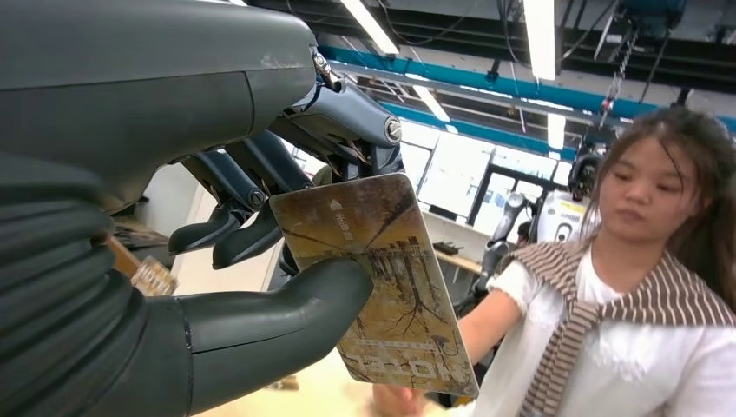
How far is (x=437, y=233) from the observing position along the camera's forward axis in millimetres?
2772

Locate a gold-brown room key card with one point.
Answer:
(377,278)
